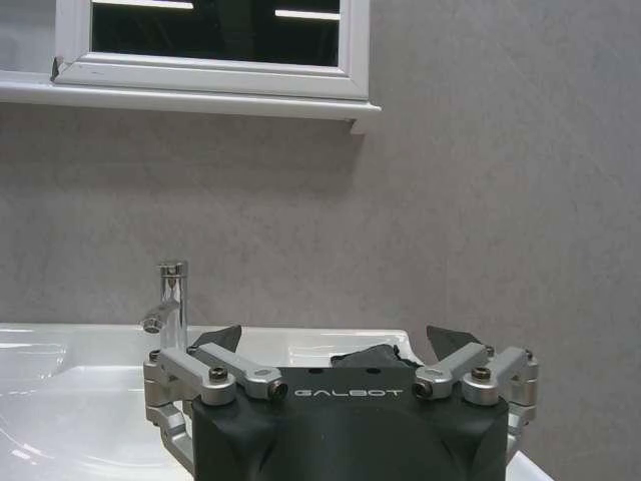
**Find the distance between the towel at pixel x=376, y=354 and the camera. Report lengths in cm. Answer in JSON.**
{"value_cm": 63.5}

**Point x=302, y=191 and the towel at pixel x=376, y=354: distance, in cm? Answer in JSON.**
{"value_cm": 31.0}

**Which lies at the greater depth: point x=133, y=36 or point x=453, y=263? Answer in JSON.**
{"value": "point x=453, y=263"}

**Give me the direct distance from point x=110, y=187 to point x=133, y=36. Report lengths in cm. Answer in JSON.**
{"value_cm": 25.2}

